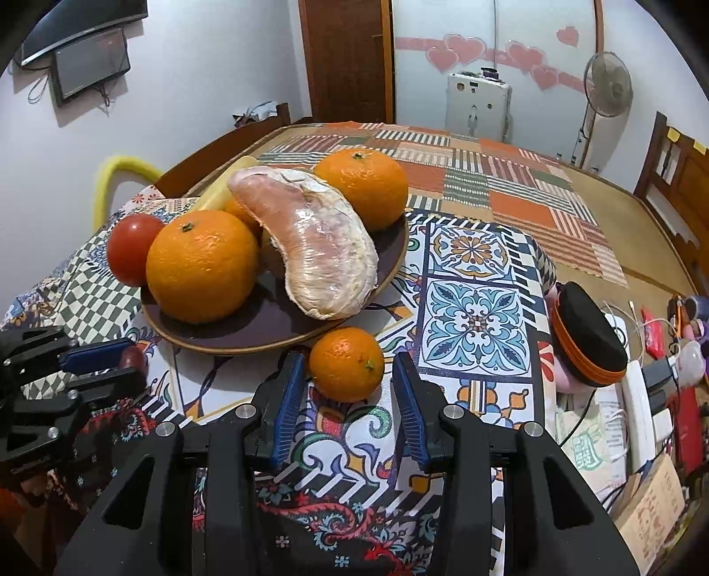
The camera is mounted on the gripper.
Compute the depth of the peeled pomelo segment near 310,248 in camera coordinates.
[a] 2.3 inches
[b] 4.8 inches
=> b
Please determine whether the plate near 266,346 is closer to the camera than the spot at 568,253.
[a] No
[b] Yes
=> b
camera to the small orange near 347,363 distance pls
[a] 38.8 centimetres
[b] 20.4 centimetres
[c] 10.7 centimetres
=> c
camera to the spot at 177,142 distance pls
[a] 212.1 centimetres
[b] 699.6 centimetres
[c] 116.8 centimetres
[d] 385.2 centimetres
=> c
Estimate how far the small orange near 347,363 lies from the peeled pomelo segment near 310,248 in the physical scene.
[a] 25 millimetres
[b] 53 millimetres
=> b
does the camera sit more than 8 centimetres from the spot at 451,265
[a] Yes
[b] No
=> a
